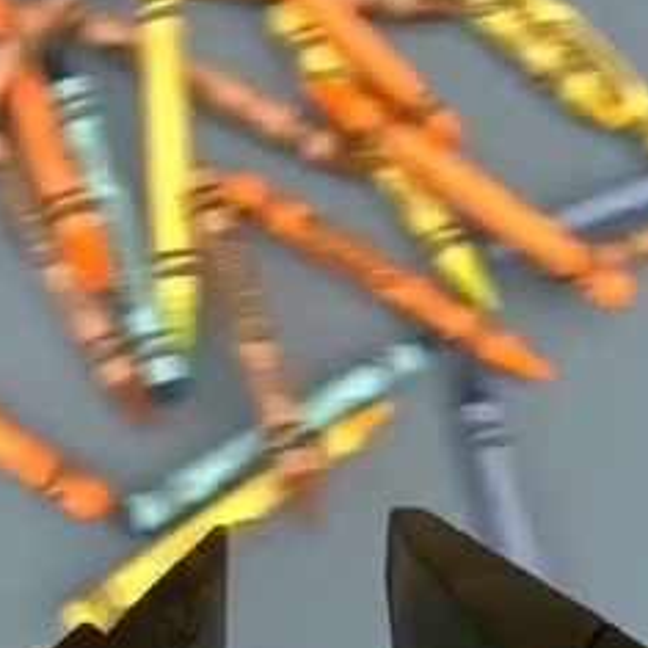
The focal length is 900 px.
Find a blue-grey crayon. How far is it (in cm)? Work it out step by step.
Position in the image: (161, 362)
Edges: (57, 52), (172, 398)
Size in pixels = √((172 - 57)² + (398 - 52)²) = 365 px
Real size ≈ 8.9 cm
Distance = focal length · real size / size in pixels = 900 · 8.9 / 365 = 21.9 cm
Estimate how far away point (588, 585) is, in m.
0.22
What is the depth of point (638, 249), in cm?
22.5
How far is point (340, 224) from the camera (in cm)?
22.4
